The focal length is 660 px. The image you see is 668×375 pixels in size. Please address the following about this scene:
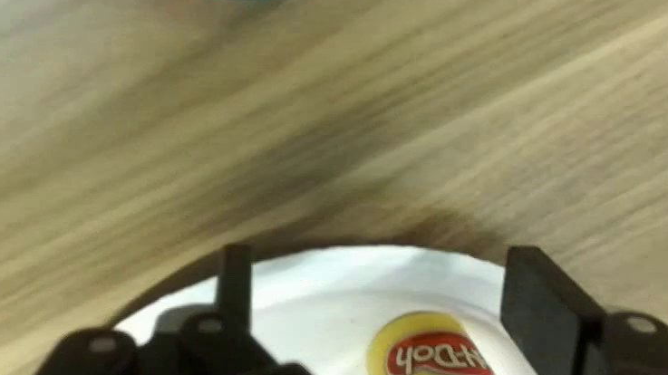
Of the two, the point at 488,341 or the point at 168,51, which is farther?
the point at 488,341

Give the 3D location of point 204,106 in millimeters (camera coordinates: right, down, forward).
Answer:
(-37, -23, 187)

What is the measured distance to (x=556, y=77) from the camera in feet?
0.673

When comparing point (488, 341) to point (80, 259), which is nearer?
point (80, 259)

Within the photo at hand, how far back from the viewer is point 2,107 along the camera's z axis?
0.175 meters

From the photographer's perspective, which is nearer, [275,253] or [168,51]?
[168,51]

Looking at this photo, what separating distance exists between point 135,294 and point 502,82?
0.131m

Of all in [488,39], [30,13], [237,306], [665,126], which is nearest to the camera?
[237,306]

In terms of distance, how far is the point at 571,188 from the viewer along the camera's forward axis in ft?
0.737

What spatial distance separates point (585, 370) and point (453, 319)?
0.093 m

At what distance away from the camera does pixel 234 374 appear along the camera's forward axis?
10.2 centimetres

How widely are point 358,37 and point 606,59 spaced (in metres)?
0.075

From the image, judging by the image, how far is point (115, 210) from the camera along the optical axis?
0.643 feet

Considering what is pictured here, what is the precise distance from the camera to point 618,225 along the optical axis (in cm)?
23.5

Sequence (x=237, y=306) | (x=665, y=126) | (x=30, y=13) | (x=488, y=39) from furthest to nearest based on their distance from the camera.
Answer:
(x=665, y=126) > (x=488, y=39) > (x=30, y=13) > (x=237, y=306)

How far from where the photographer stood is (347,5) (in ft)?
0.600

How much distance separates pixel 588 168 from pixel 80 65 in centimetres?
15.9

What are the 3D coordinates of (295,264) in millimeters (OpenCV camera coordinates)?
(-11, 22, 189)

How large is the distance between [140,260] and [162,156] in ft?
0.122

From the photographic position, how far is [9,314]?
205 mm

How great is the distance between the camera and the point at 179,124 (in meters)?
0.188

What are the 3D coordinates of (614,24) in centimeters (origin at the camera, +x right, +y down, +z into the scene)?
(8.0, -4.7, 20.1)

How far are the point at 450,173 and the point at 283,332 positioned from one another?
7.6 cm
